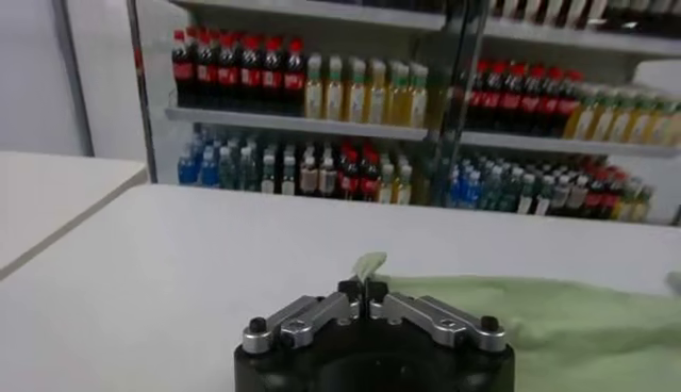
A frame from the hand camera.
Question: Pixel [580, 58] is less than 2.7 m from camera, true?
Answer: yes

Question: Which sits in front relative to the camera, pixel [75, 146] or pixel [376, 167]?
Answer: pixel [376, 167]

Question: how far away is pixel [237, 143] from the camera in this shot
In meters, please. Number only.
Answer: 1.30

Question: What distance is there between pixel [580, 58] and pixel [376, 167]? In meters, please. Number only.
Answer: 1.02

